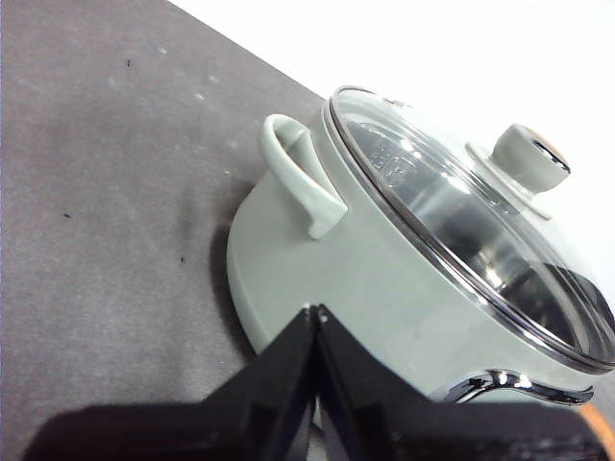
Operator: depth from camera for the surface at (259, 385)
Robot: 8.5 centimetres
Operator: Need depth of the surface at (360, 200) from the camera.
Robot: 20.5 centimetres
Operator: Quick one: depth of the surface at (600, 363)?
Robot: 21.3 centimetres
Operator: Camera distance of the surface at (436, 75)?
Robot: 79.7 centimetres
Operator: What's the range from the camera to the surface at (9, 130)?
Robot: 28.4 centimetres
